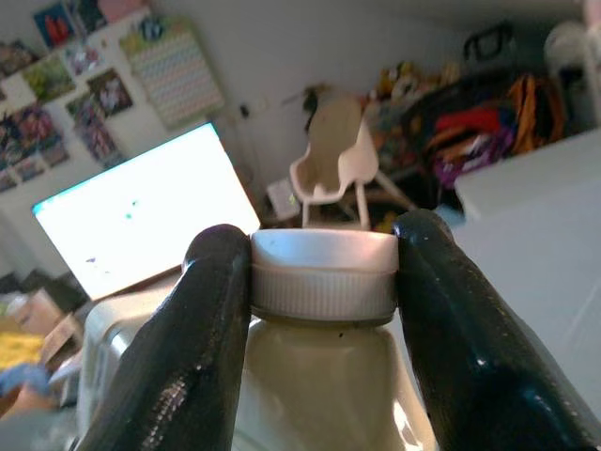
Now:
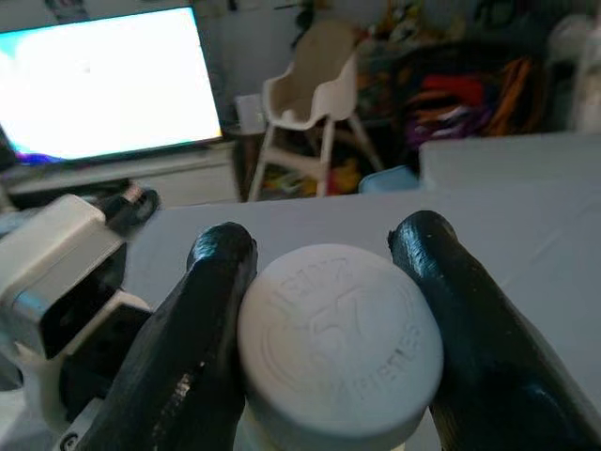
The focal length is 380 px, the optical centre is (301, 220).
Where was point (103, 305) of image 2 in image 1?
hidden
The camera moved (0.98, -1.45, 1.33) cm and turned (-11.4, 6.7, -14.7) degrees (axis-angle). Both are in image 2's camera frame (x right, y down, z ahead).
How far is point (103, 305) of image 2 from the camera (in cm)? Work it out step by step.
Match in image 1: hidden, so can't triangulate
Depth by eye ≈ 17.7 cm
